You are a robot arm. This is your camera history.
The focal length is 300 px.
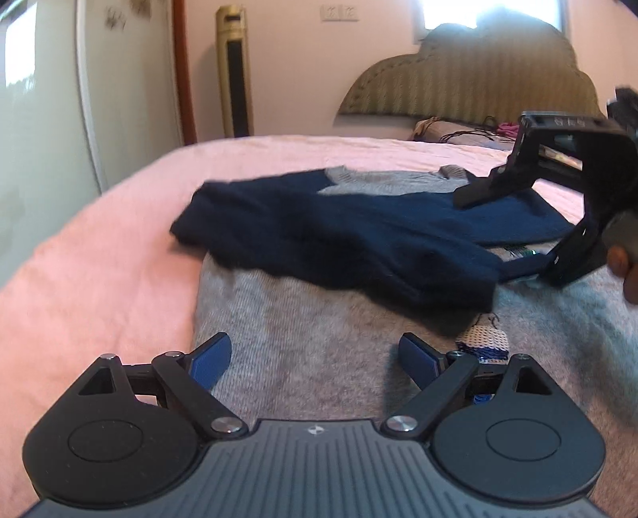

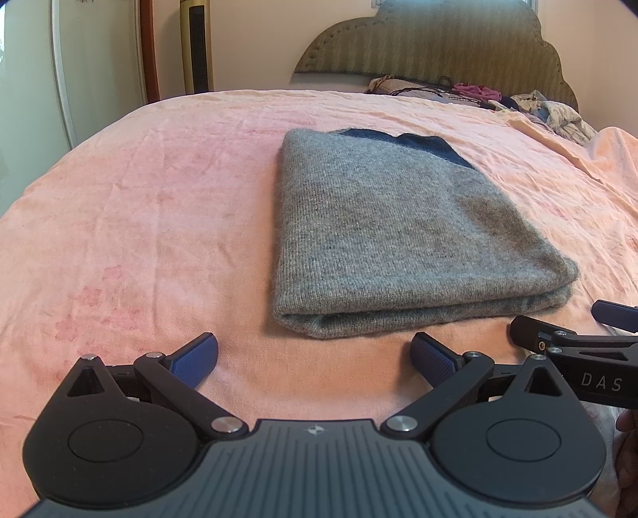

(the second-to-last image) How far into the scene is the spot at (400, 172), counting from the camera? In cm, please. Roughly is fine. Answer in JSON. {"value_cm": 38}
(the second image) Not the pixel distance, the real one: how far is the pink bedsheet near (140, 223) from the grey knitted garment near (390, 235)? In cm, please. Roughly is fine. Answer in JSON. {"value_cm": 19}
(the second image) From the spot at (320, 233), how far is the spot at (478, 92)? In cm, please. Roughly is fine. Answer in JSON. {"value_cm": 147}
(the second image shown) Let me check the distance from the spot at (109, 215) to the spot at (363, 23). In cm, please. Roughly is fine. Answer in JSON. {"value_cm": 137}
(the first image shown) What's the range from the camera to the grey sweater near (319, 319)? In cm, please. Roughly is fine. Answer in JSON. {"value_cm": 17}
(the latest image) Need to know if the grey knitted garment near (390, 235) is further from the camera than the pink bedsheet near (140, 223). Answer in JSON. {"value": false}
